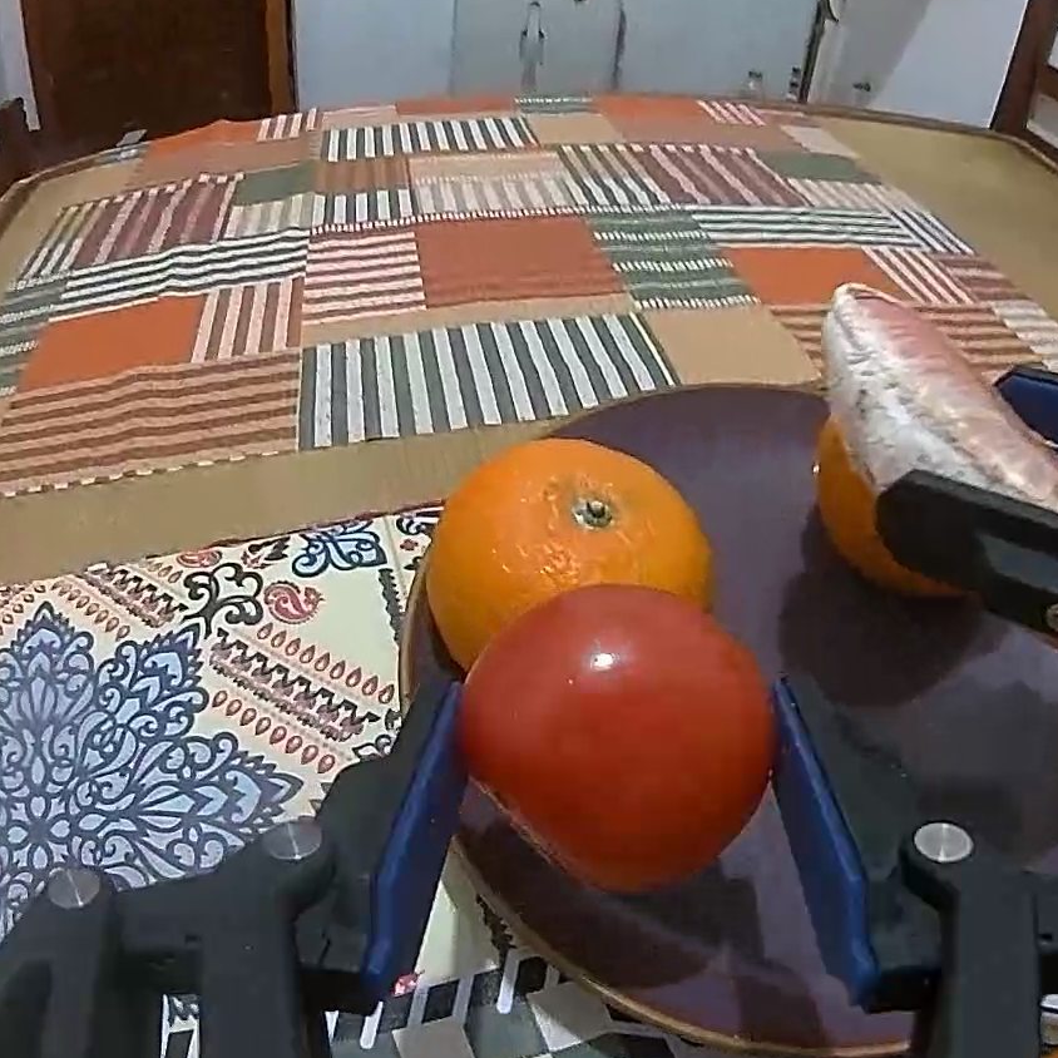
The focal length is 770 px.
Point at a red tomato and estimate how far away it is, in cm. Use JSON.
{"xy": [617, 722], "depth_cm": 9.9}
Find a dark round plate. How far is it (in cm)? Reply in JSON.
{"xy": [985, 711], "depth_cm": 18.4}
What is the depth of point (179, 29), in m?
1.787
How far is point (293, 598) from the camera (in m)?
0.201
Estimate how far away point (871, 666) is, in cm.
19.4
